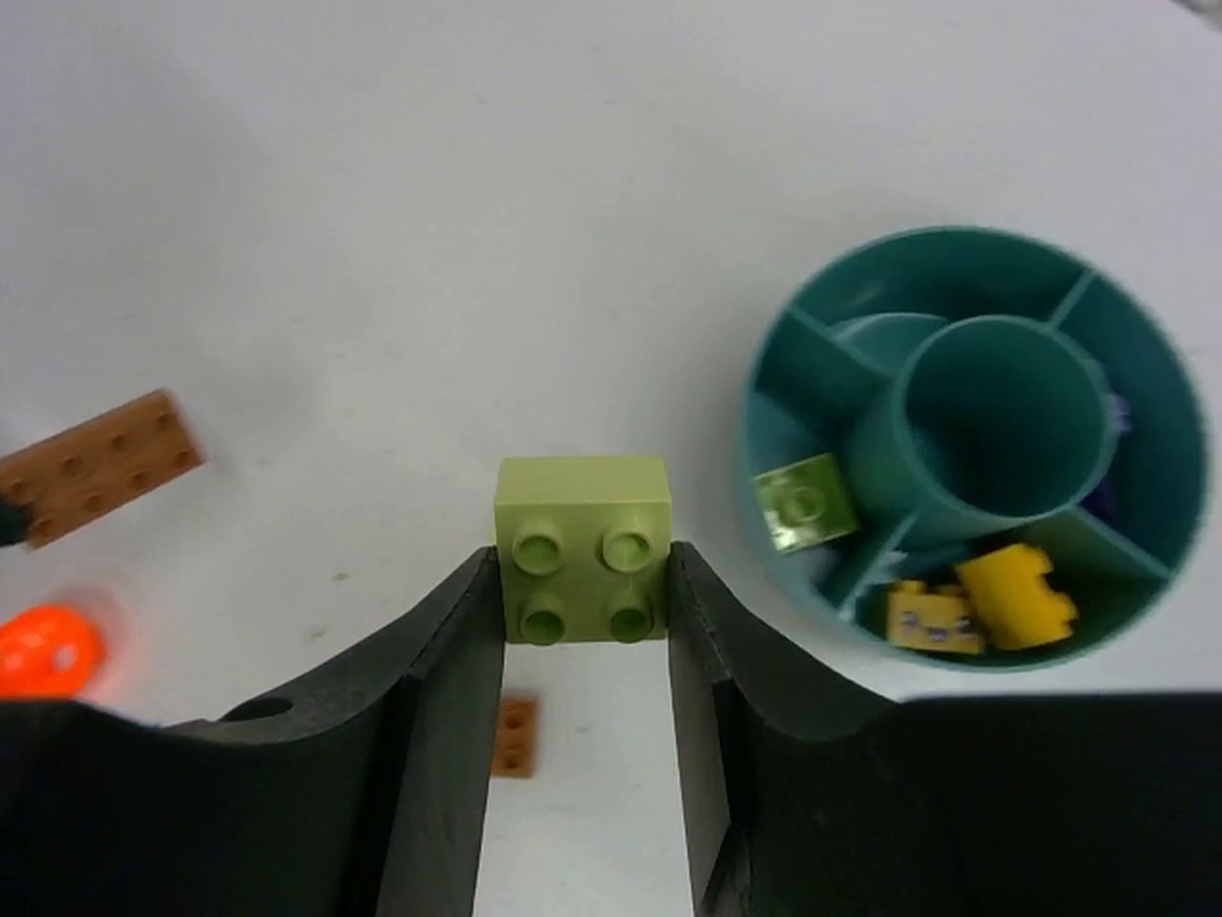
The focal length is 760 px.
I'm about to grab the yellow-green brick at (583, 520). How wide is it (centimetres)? 3.1
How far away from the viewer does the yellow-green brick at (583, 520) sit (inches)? 5.4
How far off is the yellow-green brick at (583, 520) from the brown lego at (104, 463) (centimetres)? 21.9
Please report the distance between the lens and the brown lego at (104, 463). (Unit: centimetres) 26.6
